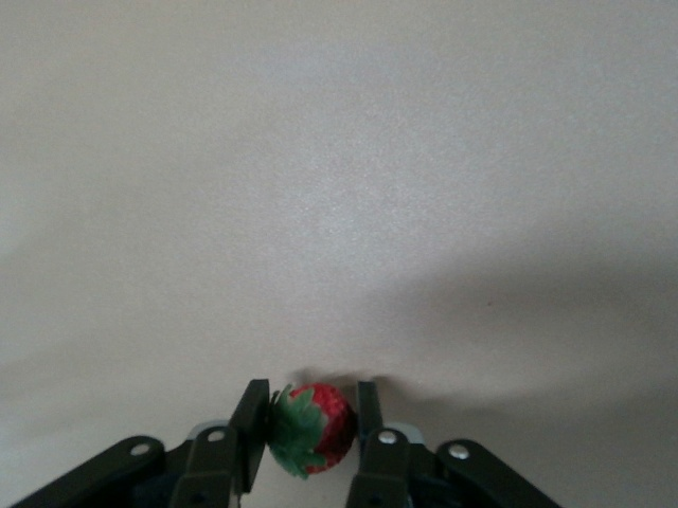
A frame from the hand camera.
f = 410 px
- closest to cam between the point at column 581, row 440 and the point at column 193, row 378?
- The point at column 581, row 440.
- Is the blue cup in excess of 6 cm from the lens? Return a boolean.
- I don't see a blue cup.
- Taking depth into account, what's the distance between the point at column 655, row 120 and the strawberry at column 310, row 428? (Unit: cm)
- 15.4 cm.
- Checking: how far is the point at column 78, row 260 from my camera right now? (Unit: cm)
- 20.9 cm.
